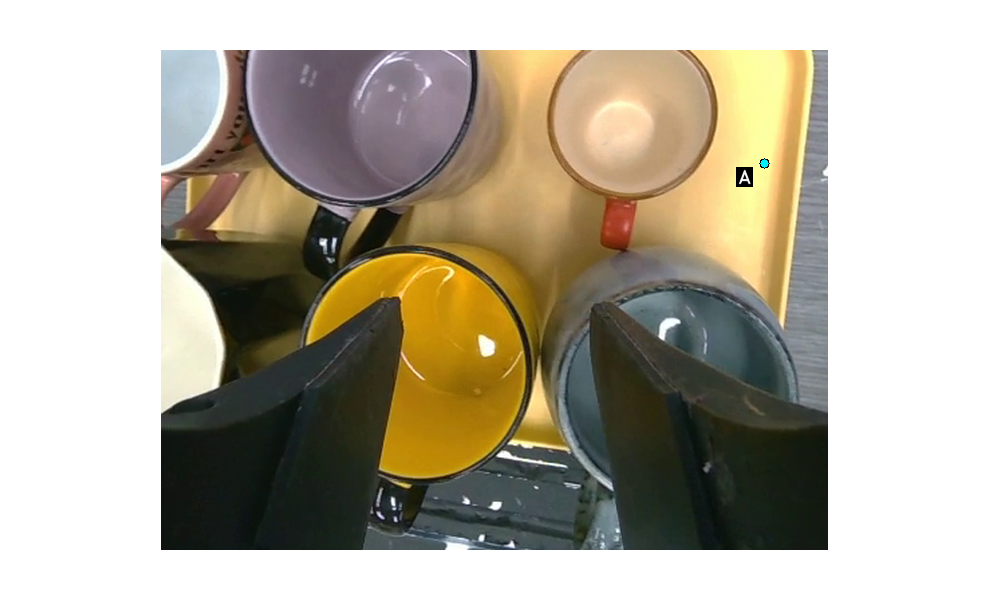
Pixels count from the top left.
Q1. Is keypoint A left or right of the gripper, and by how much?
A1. My estimate is 12.6 cm to the right.

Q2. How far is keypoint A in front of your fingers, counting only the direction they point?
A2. Keypoint A is 10.8 cm ahead.

